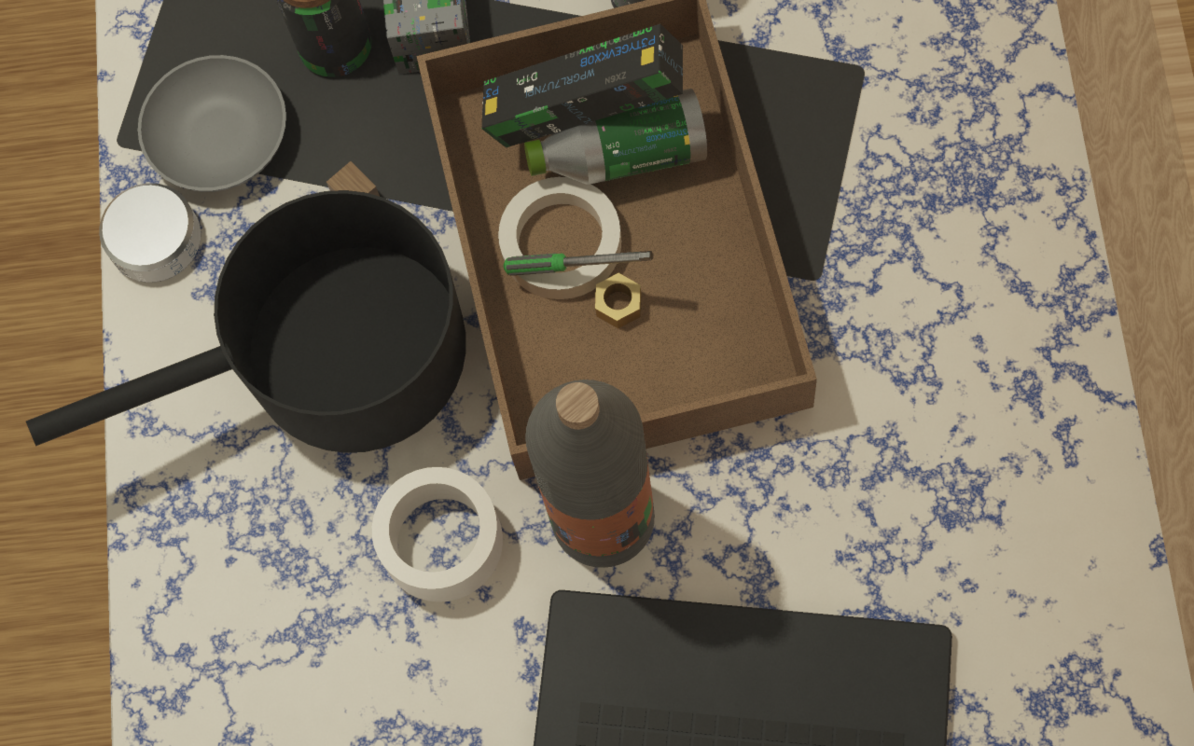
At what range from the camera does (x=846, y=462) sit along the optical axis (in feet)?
5.738

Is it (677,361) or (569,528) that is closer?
(569,528)

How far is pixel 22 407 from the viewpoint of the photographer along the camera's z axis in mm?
2827

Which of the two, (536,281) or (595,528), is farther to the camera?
(536,281)

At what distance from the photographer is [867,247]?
1812mm

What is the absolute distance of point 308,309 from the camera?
1.821 m

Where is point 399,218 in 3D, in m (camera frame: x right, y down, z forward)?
(-0.168, -0.131, 1.748)

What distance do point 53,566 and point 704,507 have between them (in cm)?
130.5

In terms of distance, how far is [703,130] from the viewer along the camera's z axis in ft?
5.847

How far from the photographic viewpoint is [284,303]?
1.824 m

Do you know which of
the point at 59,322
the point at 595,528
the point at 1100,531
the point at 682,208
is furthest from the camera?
the point at 59,322

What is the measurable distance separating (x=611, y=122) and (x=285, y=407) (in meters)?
0.375

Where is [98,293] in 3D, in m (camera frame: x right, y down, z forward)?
(-0.697, -0.112, 2.876)

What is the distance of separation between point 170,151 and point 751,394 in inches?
23.20

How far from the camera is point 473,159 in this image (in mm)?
1859

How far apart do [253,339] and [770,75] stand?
20.62 inches

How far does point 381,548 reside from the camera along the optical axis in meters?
1.699
